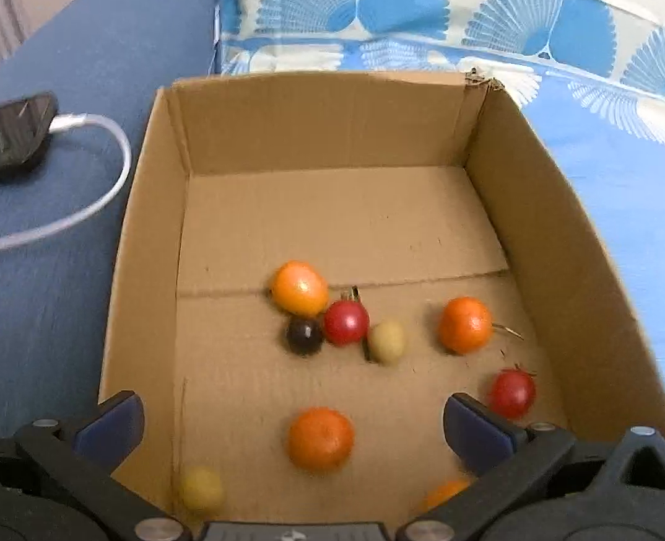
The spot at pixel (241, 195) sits 39.1 cm from the camera.
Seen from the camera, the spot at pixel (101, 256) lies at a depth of 25.7 cm.
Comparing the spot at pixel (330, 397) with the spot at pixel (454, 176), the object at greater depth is the spot at pixel (454, 176).
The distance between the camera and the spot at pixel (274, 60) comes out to 59.7 cm.
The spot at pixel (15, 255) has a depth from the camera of 20.5 cm.
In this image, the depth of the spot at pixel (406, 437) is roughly 27.8 cm.
